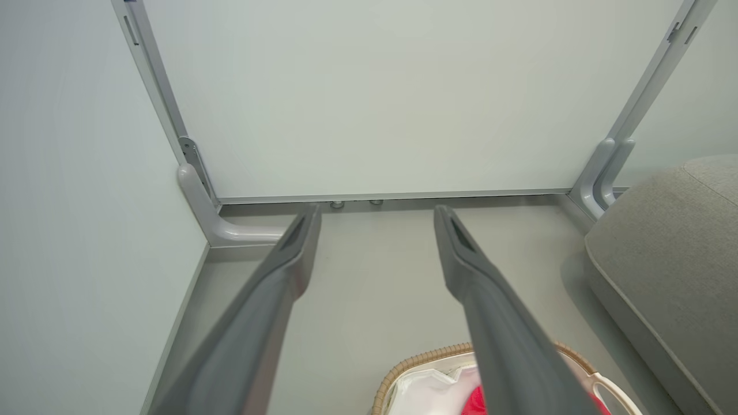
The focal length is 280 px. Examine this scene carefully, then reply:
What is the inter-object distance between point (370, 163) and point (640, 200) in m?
0.494

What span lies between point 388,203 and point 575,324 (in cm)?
49.7

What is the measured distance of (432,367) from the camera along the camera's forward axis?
358 mm

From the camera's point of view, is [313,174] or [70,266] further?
[313,174]

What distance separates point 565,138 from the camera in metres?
0.664

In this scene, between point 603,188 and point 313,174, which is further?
point 603,188

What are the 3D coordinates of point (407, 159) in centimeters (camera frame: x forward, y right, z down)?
(64.3, 8.3, -8.3)

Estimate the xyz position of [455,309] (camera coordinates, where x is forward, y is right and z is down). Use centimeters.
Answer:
(55.7, 16.7, 22.7)

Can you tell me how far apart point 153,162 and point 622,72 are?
883 millimetres

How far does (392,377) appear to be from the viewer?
0.329 meters

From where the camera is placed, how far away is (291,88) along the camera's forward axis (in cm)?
50.9

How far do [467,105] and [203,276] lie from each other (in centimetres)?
65.5

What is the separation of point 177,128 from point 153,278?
290 millimetres

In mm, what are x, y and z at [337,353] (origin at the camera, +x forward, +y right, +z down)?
(484, -59, 274)

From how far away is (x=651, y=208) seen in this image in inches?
17.12

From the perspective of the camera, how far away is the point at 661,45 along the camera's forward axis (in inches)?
21.51

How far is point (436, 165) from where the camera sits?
2.174 feet

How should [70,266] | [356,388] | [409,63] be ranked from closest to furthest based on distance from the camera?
[70,266] < [356,388] < [409,63]

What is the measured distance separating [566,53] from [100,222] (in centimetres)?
77.4

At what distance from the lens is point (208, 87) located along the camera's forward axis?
0.487 meters

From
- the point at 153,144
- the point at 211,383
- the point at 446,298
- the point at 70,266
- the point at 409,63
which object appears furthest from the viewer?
the point at 446,298

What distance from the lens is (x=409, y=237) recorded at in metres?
0.703

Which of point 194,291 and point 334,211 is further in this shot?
point 334,211
